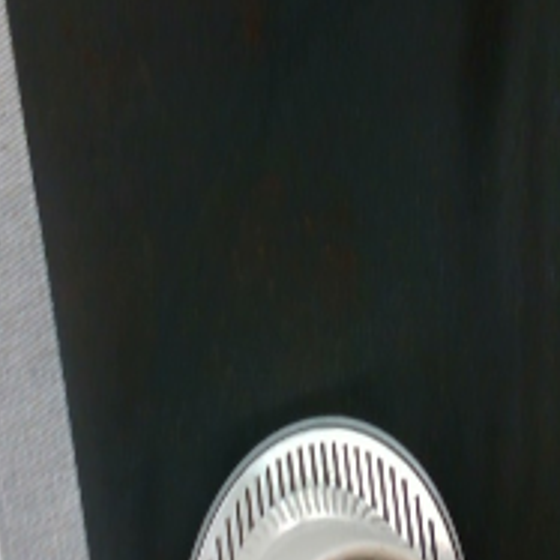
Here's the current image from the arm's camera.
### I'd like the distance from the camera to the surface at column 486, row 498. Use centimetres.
I'd say 40.5 centimetres.

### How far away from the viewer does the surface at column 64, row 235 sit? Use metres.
It's 0.379 metres away.

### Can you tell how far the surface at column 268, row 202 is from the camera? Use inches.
Somewhere near 15.6 inches.

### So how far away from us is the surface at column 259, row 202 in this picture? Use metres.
0.395 metres.

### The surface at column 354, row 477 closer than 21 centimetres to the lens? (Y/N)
N

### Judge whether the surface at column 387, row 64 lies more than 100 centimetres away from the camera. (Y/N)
N

